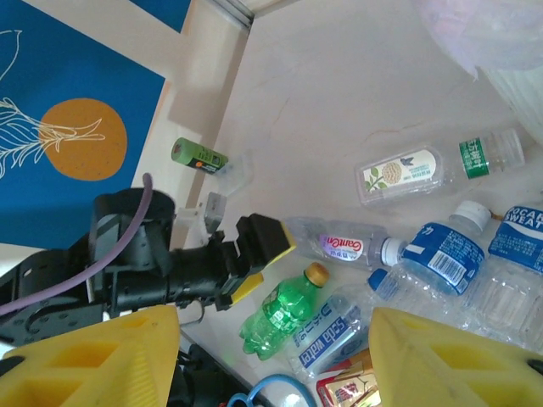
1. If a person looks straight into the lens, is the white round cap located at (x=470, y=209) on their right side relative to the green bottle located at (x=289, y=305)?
no
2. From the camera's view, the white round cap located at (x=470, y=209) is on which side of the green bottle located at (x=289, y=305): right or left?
right
